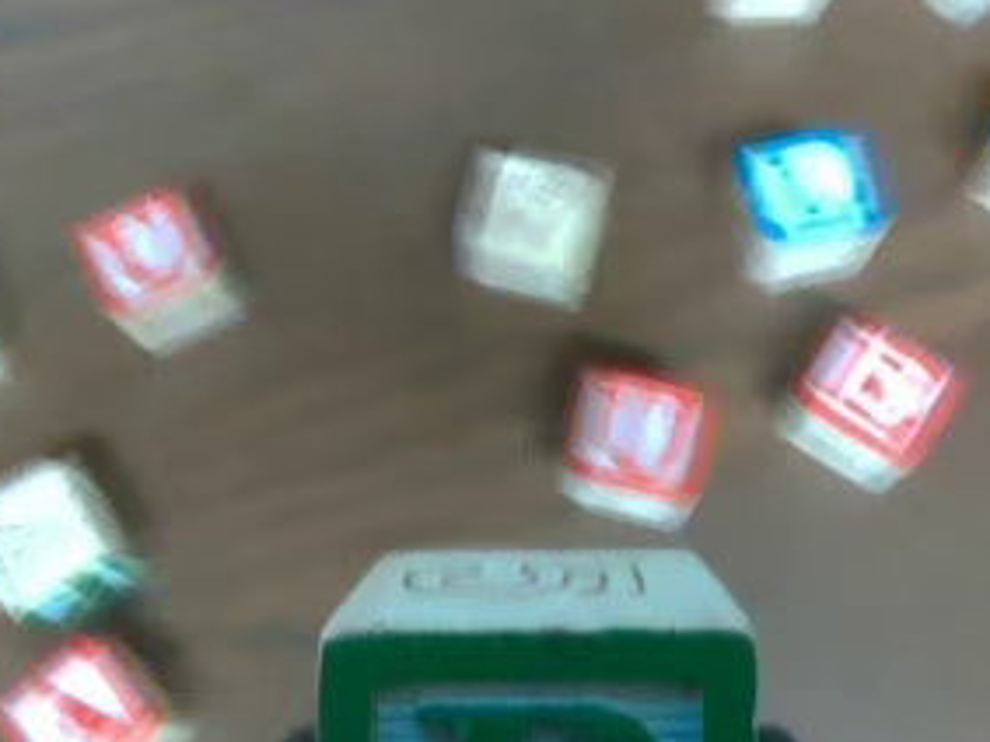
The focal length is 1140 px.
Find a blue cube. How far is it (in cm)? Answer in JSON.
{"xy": [813, 197], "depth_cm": 30.9}
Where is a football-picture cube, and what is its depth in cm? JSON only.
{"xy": [634, 460], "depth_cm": 28.9}
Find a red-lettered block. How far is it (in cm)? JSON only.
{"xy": [92, 726], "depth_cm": 27.5}
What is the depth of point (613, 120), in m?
0.352
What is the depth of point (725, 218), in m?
0.341
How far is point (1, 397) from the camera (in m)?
0.332
